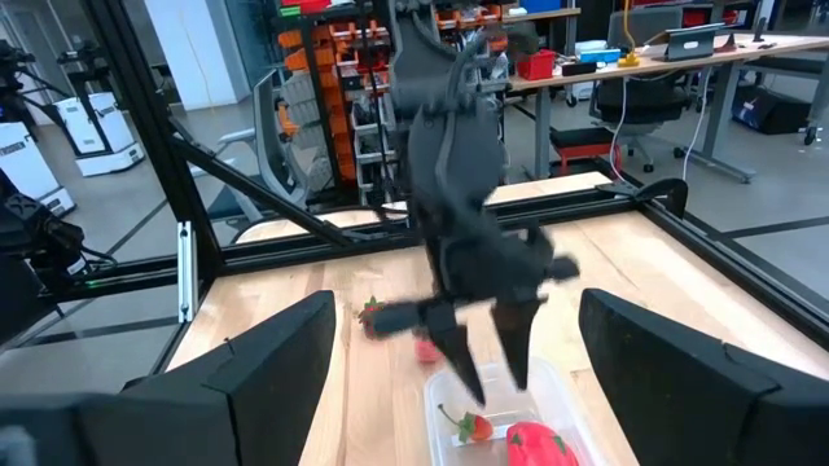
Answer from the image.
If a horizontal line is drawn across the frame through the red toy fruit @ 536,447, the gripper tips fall above it.
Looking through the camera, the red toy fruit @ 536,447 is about 12.5 in away.
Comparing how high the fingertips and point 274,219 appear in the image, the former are lower.
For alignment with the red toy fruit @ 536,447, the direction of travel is right.
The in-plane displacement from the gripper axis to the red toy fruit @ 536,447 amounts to 3.2 in to the right and 8.2 in down.
